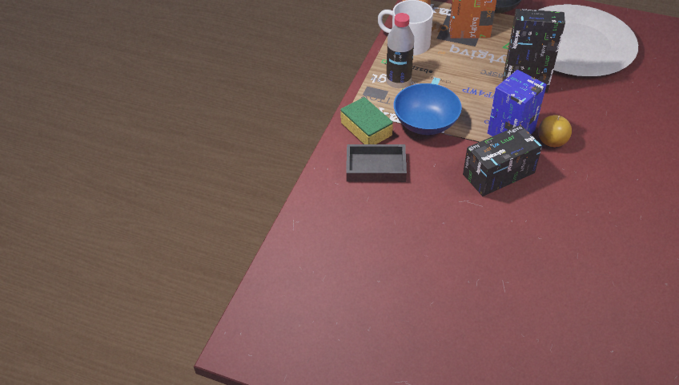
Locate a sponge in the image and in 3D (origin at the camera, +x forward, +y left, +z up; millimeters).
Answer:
(367,122), at (1423, -54, 138)

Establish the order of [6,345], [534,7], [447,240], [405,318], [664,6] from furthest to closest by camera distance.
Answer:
[664,6]
[6,345]
[534,7]
[447,240]
[405,318]

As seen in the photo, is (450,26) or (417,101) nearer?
(417,101)

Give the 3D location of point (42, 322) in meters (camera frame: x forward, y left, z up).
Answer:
(2.276, 0.933, -0.407)

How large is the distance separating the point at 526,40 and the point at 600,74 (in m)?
0.215

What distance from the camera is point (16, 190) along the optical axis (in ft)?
8.676

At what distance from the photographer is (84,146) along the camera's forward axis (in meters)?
2.788

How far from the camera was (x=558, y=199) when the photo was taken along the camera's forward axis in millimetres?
1337

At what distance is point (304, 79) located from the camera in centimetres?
302.1

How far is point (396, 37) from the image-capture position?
1456 millimetres

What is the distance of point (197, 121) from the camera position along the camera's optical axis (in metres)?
2.867

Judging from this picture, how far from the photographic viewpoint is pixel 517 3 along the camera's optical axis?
1.680 meters

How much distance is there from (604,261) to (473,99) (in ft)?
1.475

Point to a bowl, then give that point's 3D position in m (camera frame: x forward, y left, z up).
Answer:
(427,108), at (1.494, -0.181, 0.173)

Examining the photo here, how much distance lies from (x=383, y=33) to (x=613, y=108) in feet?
1.762

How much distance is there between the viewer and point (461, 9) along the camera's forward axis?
1.596m

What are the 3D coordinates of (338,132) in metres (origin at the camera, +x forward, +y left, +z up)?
(1.465, 0.002, 0.121)

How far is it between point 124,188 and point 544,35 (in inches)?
67.96

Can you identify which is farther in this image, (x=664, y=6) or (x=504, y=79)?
(x=664, y=6)
